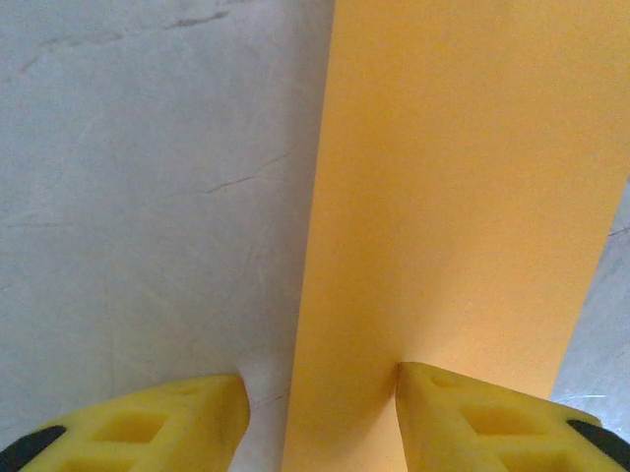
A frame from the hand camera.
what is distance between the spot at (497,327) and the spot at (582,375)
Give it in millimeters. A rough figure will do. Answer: Roughly 49 mm.
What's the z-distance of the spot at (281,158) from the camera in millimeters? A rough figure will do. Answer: Looks like 70 mm.
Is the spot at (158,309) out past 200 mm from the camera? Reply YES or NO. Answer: NO.
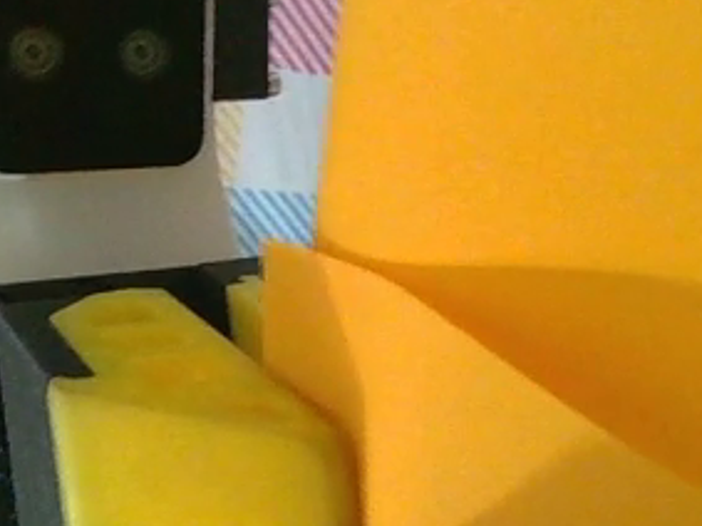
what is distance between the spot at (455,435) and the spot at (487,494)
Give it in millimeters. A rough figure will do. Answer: Roughly 7 mm.
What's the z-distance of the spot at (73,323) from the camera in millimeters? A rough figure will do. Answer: Looks like 138 mm.
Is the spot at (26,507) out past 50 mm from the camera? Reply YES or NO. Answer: YES.
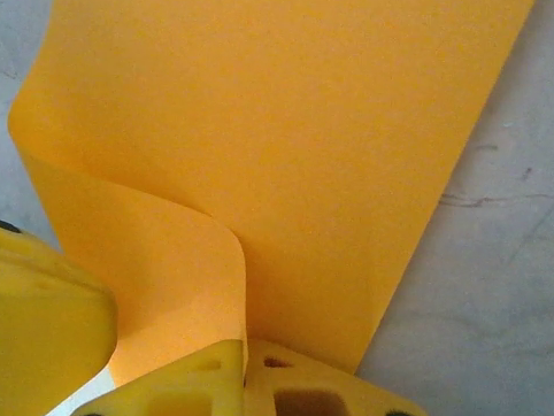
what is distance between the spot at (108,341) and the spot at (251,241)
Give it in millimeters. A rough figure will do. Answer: Roughly 37 mm.
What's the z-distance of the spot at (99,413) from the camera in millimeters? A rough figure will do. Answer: Looks like 63 mm.
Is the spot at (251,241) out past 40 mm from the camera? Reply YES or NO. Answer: YES.
